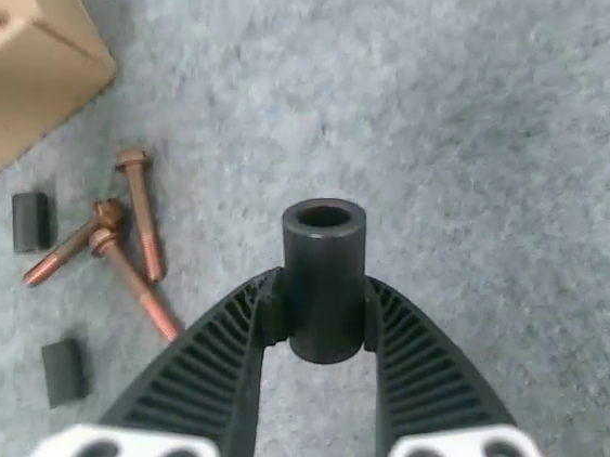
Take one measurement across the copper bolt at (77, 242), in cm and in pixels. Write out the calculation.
True span: about 7.3 cm
Opposite edges: (35, 285), (120, 201)
Apparent span = sqrt((120 - 35)^2 + (285 - 201)^2) = 120 px
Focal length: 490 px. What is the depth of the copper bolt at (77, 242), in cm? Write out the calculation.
Distance from the camera = focal length * true span / apparent span = 490 * 7.3 / 120 = 29.8 cm
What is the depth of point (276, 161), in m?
0.272
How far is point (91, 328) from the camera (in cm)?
28.0
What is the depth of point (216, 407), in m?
0.085
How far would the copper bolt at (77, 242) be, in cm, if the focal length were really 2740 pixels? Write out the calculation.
Distance from the camera = focal length * true span / apparent span = 2740 * 7.3 / 120 = 166.7 cm
